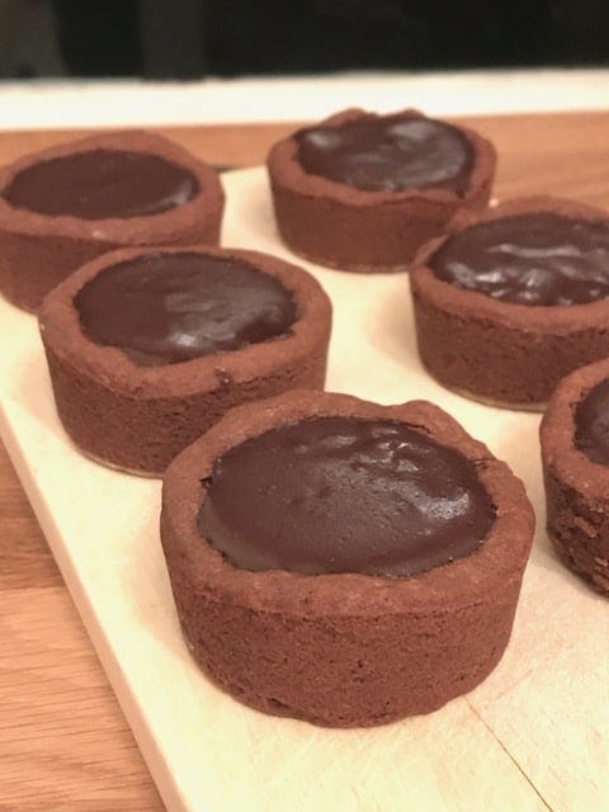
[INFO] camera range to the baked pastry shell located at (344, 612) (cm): 36.9
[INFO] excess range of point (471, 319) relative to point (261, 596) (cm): 9.4
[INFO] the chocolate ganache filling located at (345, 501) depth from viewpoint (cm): 39.0
